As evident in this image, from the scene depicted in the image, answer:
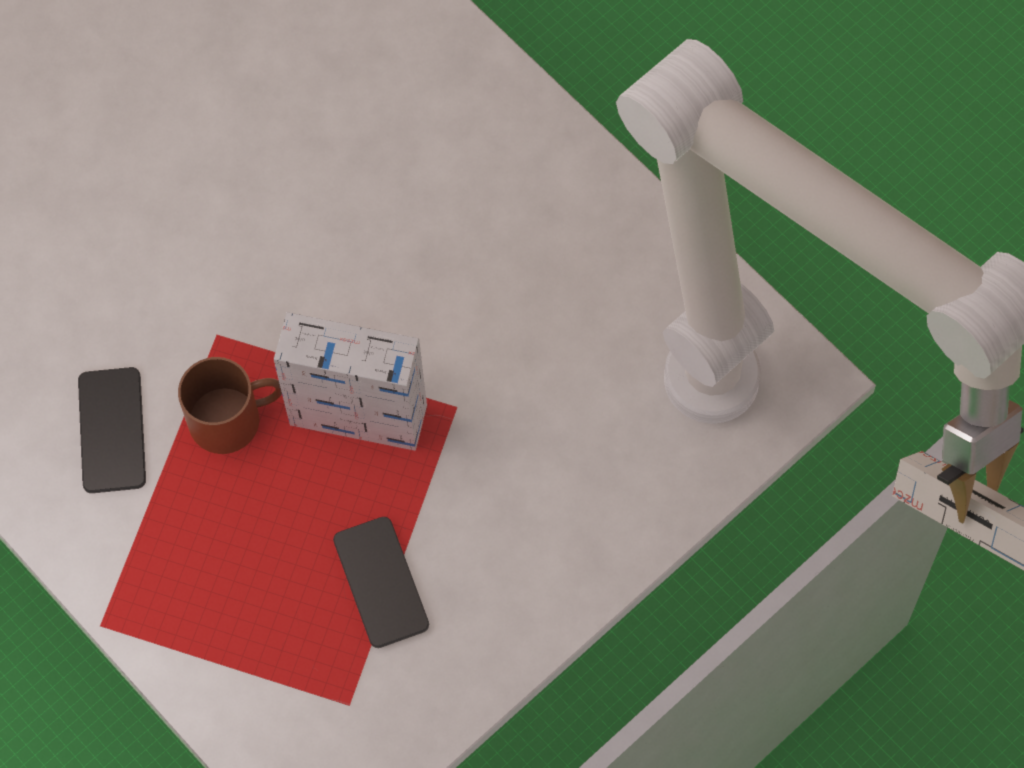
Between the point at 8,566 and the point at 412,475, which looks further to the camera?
the point at 8,566

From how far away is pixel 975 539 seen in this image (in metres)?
2.897

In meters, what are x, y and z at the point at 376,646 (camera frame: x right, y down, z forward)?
(-0.160, 0.309, 3.181)

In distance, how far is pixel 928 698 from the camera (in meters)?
3.829

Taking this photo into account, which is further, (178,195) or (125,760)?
(125,760)

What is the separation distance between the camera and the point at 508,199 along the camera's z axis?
11.178ft

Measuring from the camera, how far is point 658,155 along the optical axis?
2.795m

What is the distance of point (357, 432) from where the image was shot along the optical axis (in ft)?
10.711

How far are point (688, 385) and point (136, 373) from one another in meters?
0.676

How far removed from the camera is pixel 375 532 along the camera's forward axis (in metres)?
3.233

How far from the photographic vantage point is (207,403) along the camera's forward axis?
3303 mm

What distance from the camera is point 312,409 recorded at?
322.5 centimetres

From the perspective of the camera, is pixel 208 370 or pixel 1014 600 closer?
pixel 208 370

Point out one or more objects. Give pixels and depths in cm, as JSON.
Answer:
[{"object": "mug", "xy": [222, 404], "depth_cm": 330.2}]

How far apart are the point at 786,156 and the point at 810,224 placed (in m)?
0.074

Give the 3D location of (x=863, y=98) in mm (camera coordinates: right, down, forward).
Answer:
(545, -443, 4190)

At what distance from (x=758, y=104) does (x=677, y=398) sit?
3.417 ft

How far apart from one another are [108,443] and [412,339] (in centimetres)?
43.3
